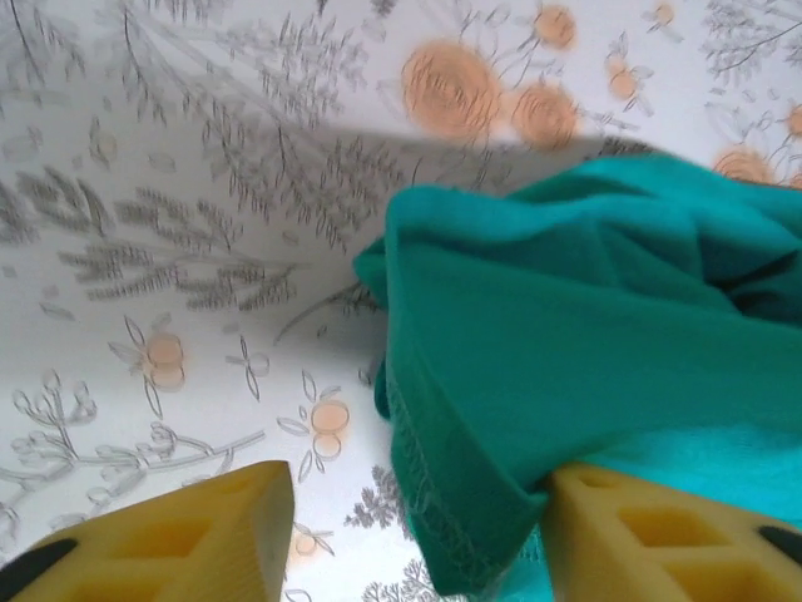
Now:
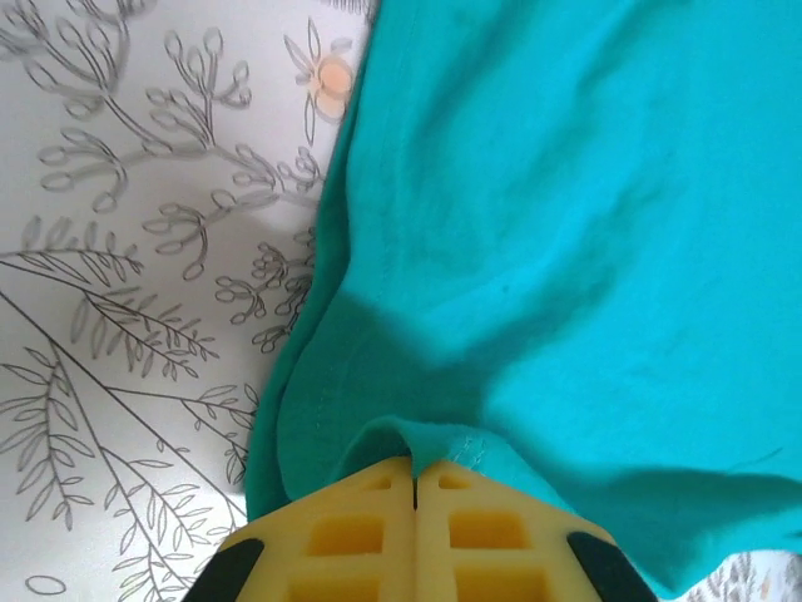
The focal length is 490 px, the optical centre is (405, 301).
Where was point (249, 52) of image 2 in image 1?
[82, 372]
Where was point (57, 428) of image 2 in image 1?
out of view
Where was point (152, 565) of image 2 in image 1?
out of view
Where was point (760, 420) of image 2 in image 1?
out of view
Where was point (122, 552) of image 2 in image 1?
out of view
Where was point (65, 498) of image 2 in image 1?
out of view
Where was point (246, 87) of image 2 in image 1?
[88, 401]
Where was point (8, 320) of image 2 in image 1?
out of view
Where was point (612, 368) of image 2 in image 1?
hidden
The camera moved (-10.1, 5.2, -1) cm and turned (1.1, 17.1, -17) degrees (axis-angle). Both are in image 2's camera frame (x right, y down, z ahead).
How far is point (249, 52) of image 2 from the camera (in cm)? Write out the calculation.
Match in image 1: (82, 372)
Lens distortion: small
Corrected for the turn = (82, 372) rotated by (-1.1, -17.1, 17) degrees = (-200, 250)
Parallax in x = -200 - 249 = -449 px
Pixels from centre = -200 - 405 = -605 px
Depth = (focal length × move right - pixels from centre × move ahead) / parallax = (490 × (-10.1) - (-605) × (-1)) / (-449) = (-4949 - 605) / (-449) = -5554 / (-449) = 12.4 cm
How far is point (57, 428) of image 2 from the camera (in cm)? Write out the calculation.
Match in image 1: out of view, so can't triangulate
Depth by eye ≈ 10.6 cm
